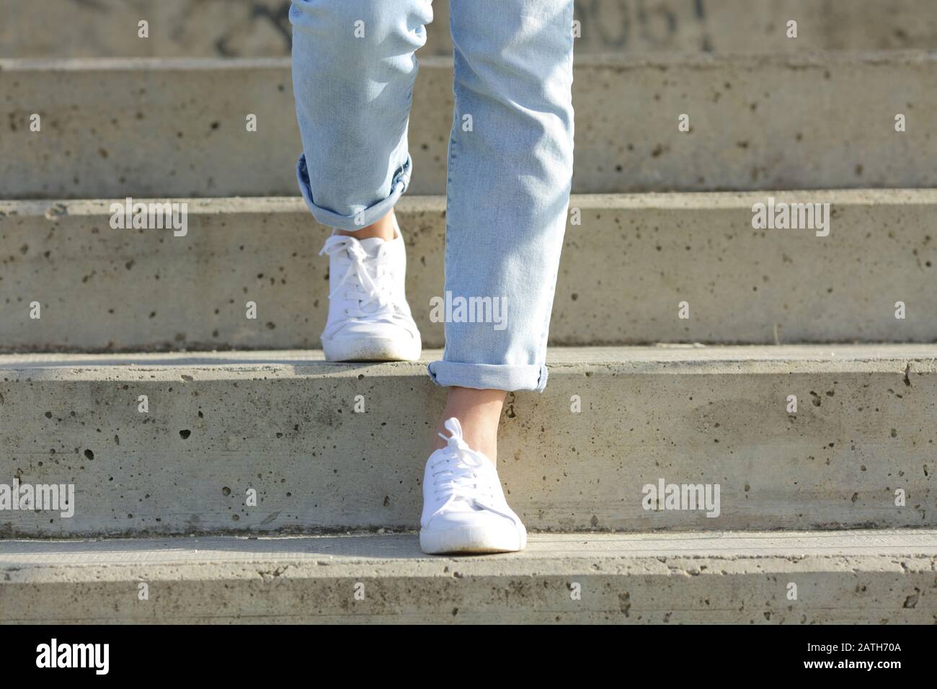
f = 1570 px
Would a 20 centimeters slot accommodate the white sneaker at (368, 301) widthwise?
Yes.
